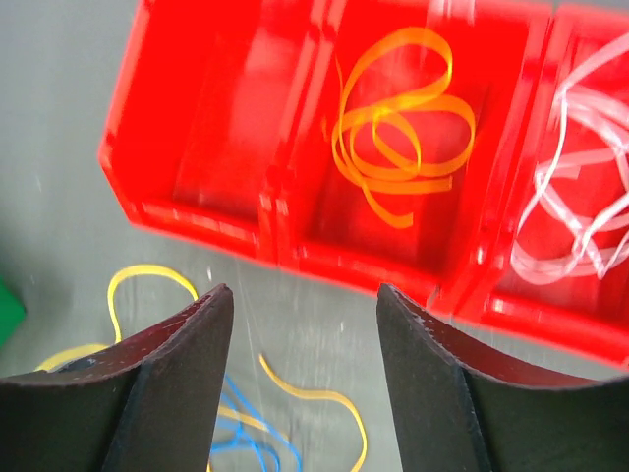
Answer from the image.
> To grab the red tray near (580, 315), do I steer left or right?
right
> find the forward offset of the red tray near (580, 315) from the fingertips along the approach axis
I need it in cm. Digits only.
4.0
